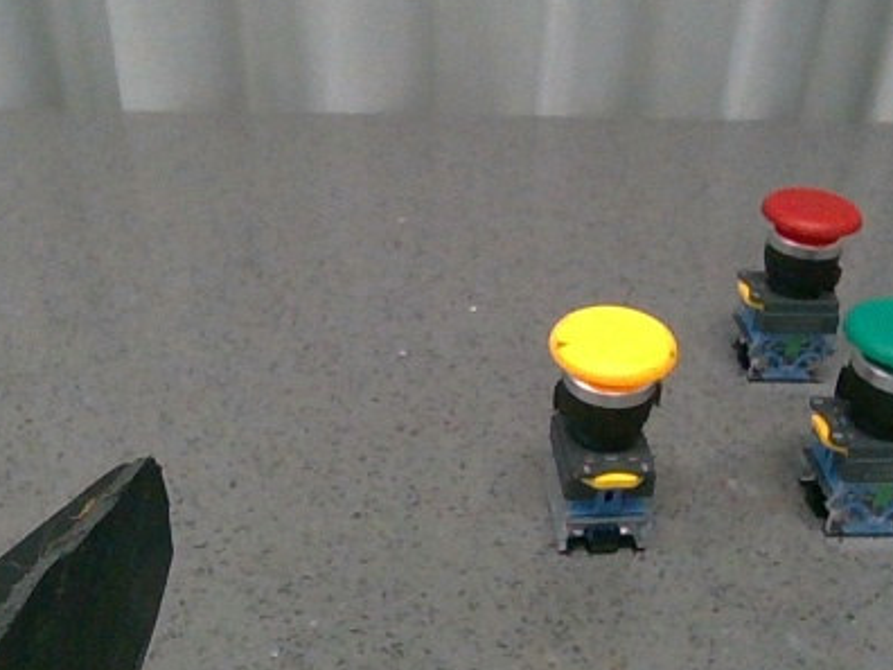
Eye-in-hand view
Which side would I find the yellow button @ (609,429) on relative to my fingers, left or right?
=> Right.
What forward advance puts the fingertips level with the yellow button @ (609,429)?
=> About 140 mm.
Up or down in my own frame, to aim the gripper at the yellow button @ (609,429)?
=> Down.
